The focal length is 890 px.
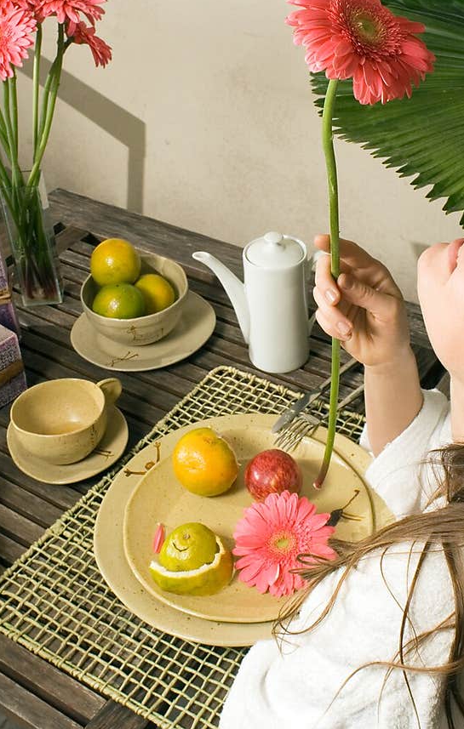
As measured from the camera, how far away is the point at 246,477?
3.75 ft

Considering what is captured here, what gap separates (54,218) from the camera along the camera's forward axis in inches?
68.4

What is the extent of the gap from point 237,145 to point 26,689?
4.63ft

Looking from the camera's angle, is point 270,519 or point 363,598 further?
point 270,519

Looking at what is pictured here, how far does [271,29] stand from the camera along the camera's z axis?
1.85m

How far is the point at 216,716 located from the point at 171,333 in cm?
67

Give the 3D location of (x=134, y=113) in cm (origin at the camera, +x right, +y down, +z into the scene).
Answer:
(-24, -63, 219)

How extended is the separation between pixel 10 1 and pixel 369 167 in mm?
922

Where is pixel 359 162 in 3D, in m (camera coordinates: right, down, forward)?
(0.28, -0.44, 1.90)

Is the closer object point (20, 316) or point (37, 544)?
point (37, 544)

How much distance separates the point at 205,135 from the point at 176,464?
1168 millimetres

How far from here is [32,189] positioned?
4.57ft

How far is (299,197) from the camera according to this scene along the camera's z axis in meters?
2.06

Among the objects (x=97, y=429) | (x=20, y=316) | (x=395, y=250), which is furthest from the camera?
(x=395, y=250)

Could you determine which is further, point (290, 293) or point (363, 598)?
point (290, 293)

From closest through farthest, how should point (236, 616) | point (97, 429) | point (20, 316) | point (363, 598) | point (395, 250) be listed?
point (363, 598)
point (236, 616)
point (97, 429)
point (20, 316)
point (395, 250)

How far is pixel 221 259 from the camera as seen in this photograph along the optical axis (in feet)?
5.32

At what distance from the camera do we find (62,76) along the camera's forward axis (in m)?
2.26

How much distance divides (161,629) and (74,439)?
293 millimetres

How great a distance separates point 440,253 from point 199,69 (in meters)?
1.28

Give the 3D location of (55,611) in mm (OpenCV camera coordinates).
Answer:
(-200, 280, 1035)

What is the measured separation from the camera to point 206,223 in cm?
226

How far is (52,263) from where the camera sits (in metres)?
1.49
